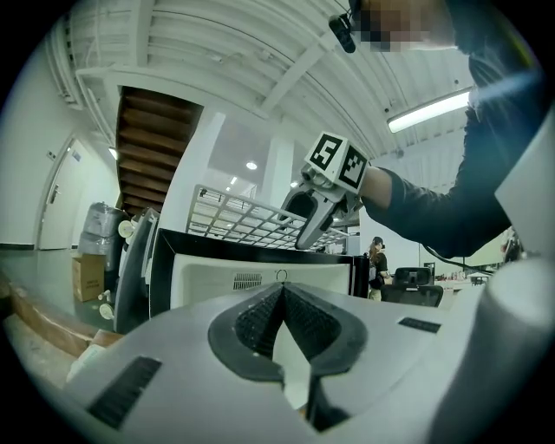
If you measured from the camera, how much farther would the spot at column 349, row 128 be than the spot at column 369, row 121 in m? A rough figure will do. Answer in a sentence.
From the viewpoint, the spot at column 349, row 128 is farther than the spot at column 369, row 121 by approximately 0.2 metres.
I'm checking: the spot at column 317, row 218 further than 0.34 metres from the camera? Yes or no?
No.
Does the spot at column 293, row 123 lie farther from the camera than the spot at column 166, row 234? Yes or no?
Yes.
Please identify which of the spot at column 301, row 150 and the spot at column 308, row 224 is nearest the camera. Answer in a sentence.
The spot at column 301, row 150 and the spot at column 308, row 224 differ in depth, and the closer of them is the spot at column 308, row 224.
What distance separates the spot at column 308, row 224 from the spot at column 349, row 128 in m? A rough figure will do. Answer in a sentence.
The direct distance between the spot at column 308, row 224 and the spot at column 349, row 128 works out to 2.1 metres.
